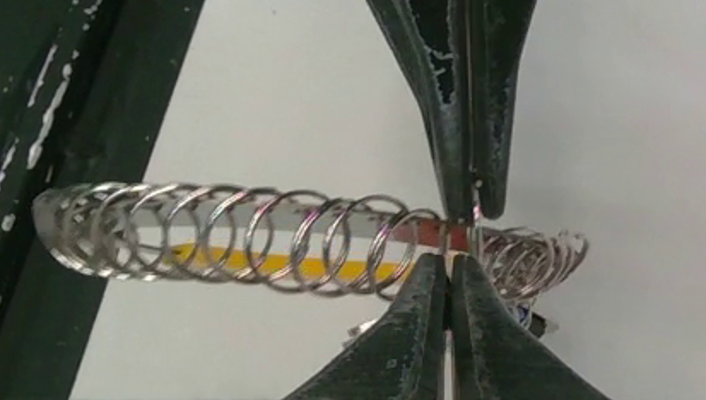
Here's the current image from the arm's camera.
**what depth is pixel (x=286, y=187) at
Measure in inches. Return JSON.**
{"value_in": 13.6}

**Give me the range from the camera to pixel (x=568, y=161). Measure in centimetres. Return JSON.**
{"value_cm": 38.0}

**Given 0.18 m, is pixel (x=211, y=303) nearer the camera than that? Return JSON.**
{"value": false}

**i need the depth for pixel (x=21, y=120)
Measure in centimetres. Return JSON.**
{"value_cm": 31.9}

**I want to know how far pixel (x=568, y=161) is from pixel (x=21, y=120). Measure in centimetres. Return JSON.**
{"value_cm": 25.6}

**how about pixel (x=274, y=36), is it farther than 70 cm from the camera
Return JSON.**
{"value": false}

